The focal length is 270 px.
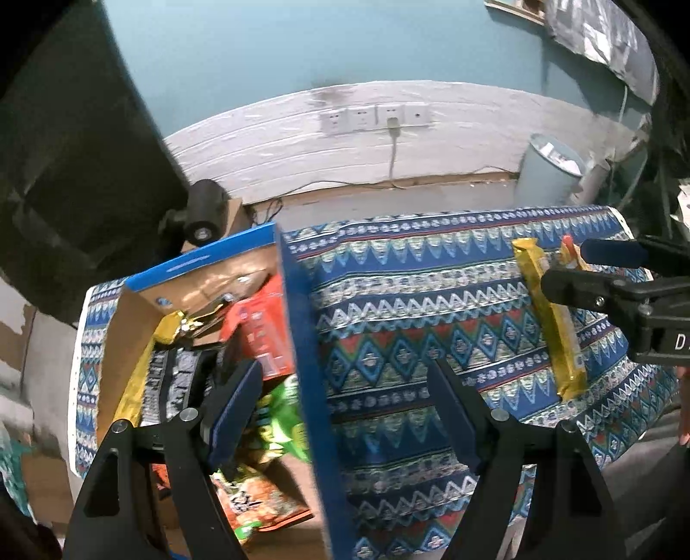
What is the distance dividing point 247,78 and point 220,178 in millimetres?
373

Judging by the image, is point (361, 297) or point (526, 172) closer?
point (361, 297)

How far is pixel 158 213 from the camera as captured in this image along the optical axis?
62.2 centimetres

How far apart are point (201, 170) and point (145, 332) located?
2.304 feet

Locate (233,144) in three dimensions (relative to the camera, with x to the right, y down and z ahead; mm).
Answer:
(-346, -458, 690)

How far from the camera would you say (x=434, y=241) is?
0.326 meters

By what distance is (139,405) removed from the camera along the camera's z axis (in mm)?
186

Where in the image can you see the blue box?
[302, 345]

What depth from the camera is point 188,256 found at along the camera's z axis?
0.241 m

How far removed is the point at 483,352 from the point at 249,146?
0.824 m

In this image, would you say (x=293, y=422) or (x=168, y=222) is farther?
(x=168, y=222)

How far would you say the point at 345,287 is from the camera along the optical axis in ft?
0.977

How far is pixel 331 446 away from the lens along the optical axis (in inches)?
8.02

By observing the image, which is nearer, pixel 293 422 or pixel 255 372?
pixel 255 372

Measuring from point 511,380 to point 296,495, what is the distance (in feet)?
0.856

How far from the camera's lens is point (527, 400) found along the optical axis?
0.229 meters

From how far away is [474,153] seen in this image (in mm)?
789

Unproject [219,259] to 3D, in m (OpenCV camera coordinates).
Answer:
(-0.129, -0.032, 0.254)
